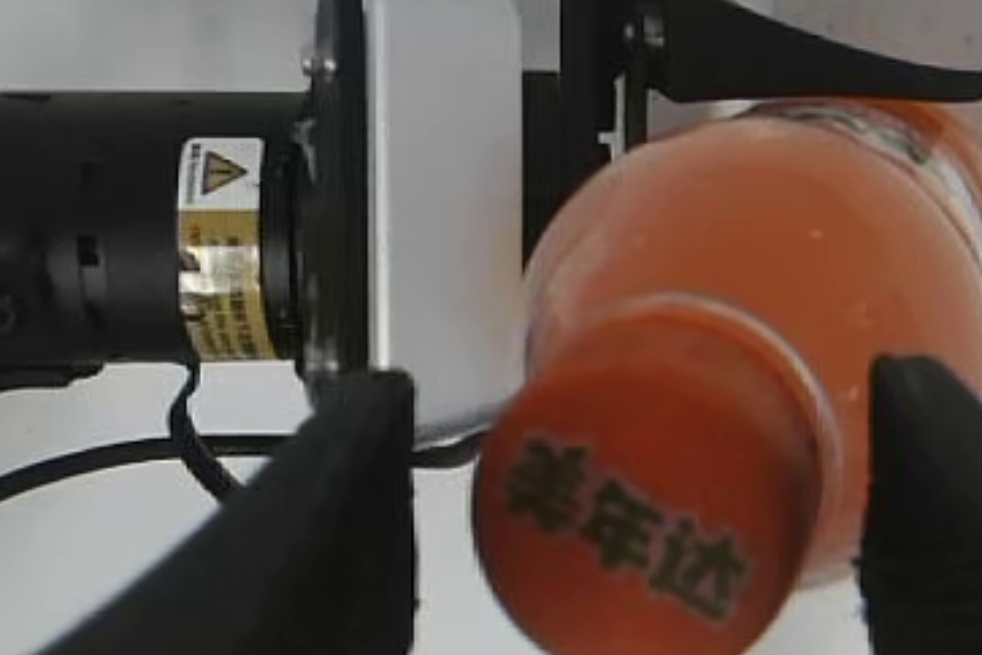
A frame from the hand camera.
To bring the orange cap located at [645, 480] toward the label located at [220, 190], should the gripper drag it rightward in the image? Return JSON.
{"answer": "no"}

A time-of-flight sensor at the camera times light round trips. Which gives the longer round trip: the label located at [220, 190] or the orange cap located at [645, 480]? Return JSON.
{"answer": "the label"}

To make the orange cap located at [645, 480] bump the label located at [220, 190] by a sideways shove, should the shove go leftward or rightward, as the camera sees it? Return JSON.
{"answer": "leftward"}

